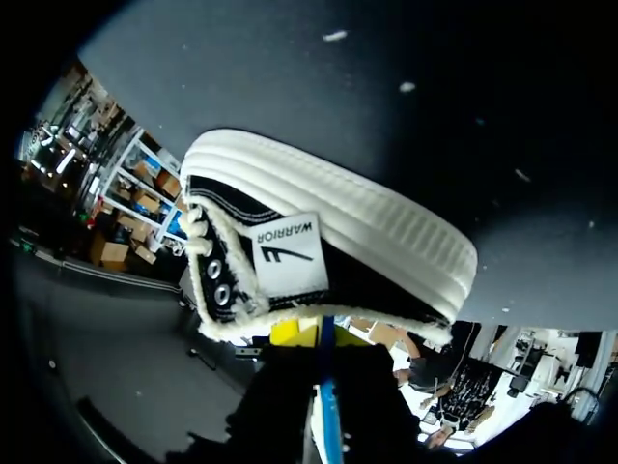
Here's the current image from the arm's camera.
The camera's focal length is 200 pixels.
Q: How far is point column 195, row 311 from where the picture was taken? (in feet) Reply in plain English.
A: The depth is 11.7 feet.
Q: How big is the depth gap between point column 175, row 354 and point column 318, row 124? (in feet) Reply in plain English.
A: Looks like 8.4 feet.
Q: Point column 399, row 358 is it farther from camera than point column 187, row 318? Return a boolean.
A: false
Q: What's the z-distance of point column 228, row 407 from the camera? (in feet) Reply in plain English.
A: The camera is 7.8 feet from point column 228, row 407.
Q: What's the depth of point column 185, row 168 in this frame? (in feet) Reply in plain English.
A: Close to 0.4 feet.
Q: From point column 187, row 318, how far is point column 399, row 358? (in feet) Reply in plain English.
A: Around 13.9 feet.
